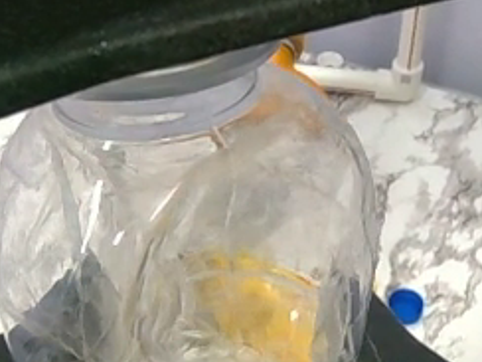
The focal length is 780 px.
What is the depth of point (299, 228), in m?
0.096
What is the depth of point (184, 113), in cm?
9.1
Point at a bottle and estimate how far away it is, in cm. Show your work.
Pixel: (184, 212)
Endpoints: (12, 355), (356, 350)
Span in pixels = sqrt((356 - 12)^2 + (355 - 350)^2) = 344 px
Actual span: about 4.4 cm
Distance from the camera = focal length * actual span / span in pixels = 780 * 4.4 / 344 = 10.0 cm
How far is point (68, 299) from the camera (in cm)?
9.3
